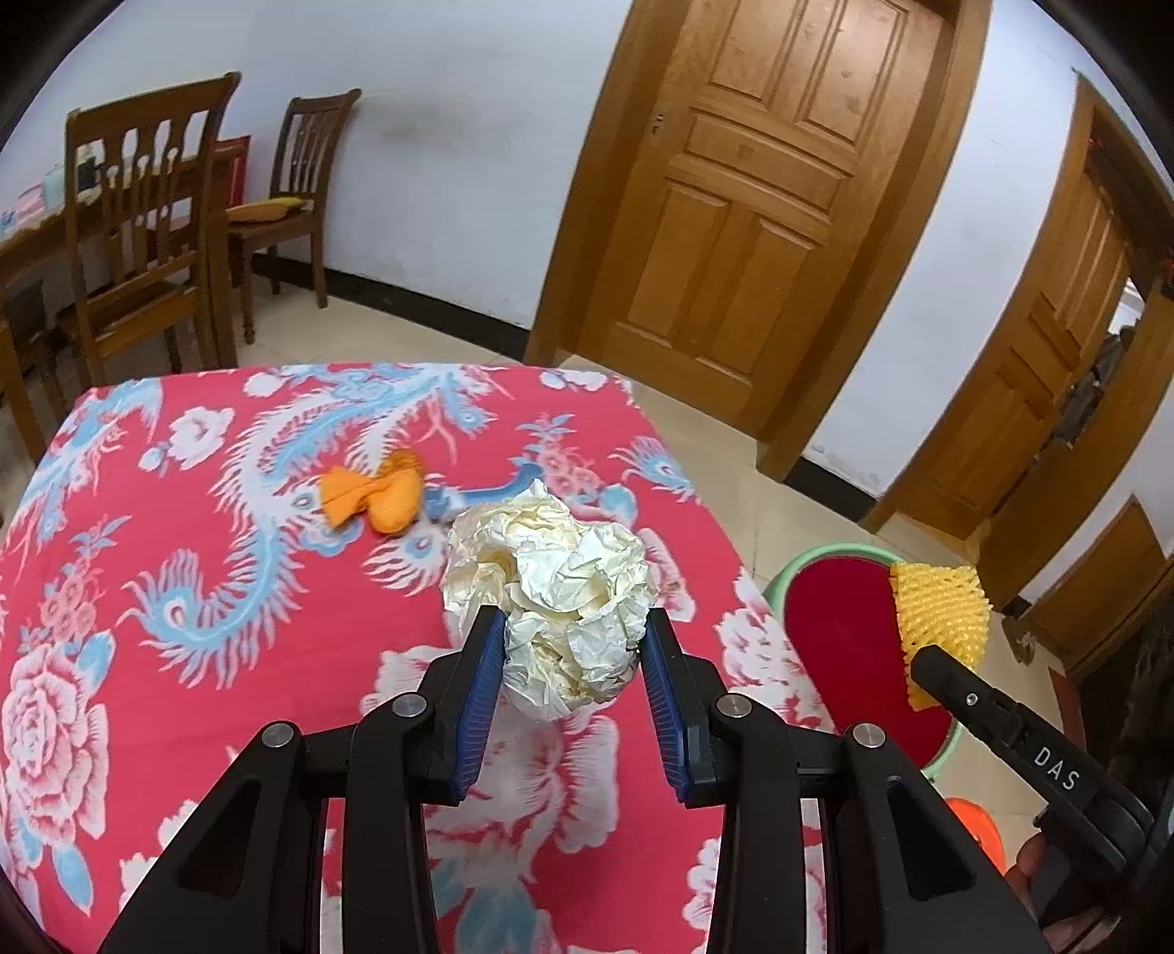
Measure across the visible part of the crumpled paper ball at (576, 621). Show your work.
Real span ≈ 6.4 cm
Edge pixels: (488, 505), (625, 685)
Span in pixels = √((625 - 488)² + (685 - 505)²) = 226 px
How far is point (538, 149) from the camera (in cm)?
106.4
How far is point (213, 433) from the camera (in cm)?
25.4
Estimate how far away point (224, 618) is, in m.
0.176
